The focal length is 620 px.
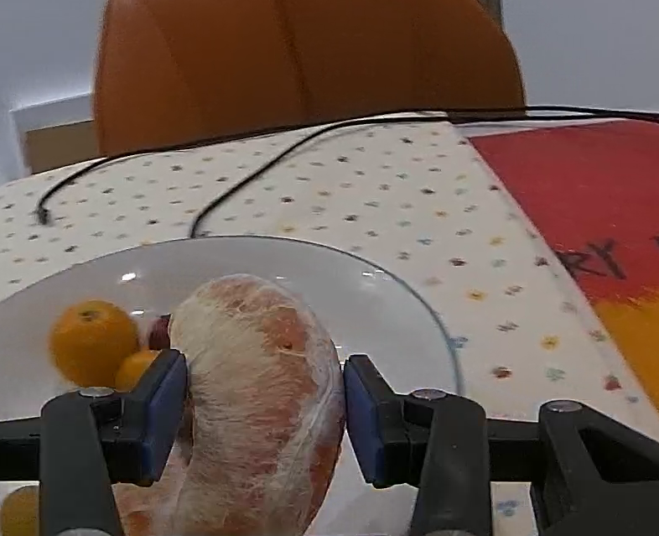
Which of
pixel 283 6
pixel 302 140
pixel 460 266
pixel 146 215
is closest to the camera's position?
pixel 460 266

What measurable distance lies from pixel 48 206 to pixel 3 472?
1.323 ft

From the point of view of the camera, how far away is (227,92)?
0.614 metres

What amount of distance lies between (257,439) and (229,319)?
3.4 cm

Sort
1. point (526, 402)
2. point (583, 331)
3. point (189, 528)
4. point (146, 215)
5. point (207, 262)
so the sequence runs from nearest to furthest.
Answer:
point (189, 528) < point (526, 402) < point (583, 331) < point (207, 262) < point (146, 215)

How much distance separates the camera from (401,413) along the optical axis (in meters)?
0.105

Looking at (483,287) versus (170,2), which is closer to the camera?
(483,287)

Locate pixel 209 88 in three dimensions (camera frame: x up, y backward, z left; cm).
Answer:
(17.9, -59.9, 11.9)

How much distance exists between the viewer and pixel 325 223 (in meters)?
0.371

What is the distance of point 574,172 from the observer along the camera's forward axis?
1.292 ft

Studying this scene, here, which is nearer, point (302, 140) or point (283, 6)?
point (302, 140)

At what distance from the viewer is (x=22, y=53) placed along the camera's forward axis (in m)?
1.521

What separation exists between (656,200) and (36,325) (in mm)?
353

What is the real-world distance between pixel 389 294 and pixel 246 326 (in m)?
0.105

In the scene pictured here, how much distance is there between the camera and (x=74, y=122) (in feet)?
5.253

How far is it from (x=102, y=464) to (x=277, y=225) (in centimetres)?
30.3

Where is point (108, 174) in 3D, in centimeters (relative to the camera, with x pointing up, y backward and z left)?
(7.5, -48.1, 17.9)

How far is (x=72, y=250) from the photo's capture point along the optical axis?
376 mm

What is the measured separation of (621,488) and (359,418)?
5.6cm

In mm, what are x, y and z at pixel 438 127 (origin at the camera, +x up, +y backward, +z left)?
(111, -485, -88)

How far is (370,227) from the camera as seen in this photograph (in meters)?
0.360

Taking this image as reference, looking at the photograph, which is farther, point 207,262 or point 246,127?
point 246,127

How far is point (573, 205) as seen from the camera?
358 millimetres
